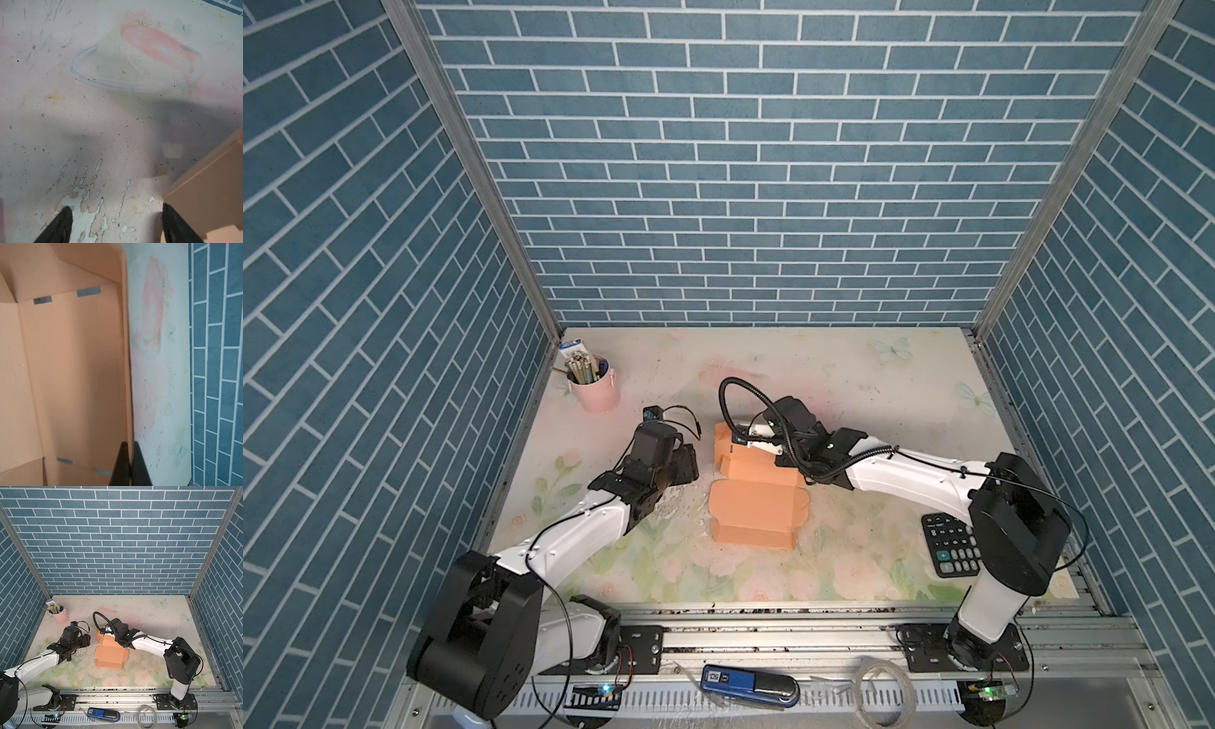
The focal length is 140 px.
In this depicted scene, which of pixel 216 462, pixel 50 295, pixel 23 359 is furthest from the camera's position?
pixel 216 462

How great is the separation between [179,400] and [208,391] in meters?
0.113

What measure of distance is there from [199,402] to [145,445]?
0.923 feet

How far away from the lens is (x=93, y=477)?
0.509 feet

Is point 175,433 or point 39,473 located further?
point 175,433

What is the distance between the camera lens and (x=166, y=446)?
39.3cm

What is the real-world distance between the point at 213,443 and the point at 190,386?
0.697ft

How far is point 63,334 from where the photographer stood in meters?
0.143

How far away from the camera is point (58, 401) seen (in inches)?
6.30

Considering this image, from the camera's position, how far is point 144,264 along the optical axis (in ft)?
0.887

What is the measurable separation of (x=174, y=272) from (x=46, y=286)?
0.338 metres

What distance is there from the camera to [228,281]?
353 millimetres

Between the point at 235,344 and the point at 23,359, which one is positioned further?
the point at 235,344

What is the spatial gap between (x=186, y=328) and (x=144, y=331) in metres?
0.227

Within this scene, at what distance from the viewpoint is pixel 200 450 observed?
51.9 centimetres

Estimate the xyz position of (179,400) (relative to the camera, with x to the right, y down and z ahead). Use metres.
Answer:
(0.190, 0.109, 0.434)

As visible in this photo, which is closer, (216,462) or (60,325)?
(60,325)

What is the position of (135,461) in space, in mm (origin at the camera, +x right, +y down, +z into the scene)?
(8, 49, 73)

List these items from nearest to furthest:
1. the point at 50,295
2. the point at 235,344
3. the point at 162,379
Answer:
the point at 50,295, the point at 162,379, the point at 235,344

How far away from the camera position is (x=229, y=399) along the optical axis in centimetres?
41.0

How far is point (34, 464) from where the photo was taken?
6.77 inches

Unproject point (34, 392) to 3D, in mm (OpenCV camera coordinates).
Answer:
(-105, 32, 169)

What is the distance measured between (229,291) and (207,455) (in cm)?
53.2
